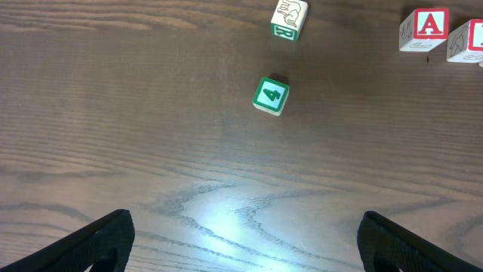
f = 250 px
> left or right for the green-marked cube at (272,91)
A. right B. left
A. right
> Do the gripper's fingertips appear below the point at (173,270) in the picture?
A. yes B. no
B. no
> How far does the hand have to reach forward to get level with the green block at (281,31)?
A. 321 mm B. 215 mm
B. 215 mm
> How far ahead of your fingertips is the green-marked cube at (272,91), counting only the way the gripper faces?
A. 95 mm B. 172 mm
B. 172 mm
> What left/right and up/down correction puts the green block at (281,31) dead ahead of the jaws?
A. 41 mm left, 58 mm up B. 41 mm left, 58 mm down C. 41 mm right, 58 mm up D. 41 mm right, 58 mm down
C. 41 mm right, 58 mm up
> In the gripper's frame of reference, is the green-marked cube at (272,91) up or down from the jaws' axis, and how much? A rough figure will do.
3 mm up.
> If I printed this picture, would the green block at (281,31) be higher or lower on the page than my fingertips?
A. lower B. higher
B. higher
